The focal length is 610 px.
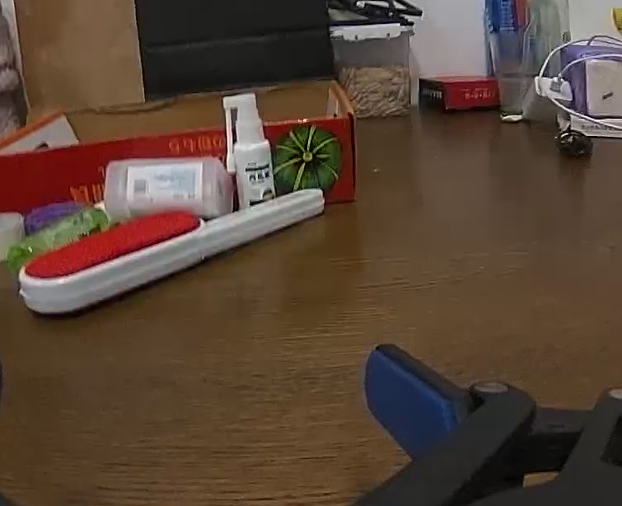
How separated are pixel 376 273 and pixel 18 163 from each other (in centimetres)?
31.4

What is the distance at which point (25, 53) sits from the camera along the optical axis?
822 millimetres

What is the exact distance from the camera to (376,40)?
2.551ft

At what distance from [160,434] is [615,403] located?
200mm

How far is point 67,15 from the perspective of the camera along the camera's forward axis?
79.1 centimetres

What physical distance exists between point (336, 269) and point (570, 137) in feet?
1.101

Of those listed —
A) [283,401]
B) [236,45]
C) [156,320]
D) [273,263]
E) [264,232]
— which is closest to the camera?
[283,401]

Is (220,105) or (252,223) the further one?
(220,105)

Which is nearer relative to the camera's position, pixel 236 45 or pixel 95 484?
pixel 95 484

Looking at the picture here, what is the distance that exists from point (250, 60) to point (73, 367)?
0.572 m

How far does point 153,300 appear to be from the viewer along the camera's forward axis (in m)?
0.359

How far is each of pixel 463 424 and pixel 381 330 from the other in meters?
0.231

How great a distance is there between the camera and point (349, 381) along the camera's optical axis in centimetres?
27.6

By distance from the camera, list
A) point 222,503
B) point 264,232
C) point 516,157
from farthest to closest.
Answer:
point 516,157, point 264,232, point 222,503

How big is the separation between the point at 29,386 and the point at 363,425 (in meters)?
0.163

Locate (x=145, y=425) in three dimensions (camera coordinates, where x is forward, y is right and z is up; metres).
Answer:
(0.251, -0.069, -0.075)

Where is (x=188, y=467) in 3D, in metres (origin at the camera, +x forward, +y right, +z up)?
(0.226, -0.045, -0.084)

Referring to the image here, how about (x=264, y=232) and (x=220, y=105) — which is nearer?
(x=264, y=232)

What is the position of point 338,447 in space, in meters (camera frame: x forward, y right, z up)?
(0.235, 0.013, -0.077)

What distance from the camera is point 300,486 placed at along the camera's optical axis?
0.216 meters

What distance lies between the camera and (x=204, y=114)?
2.256ft

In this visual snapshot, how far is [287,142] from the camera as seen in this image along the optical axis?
47.6 centimetres

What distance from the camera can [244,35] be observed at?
75.9 centimetres
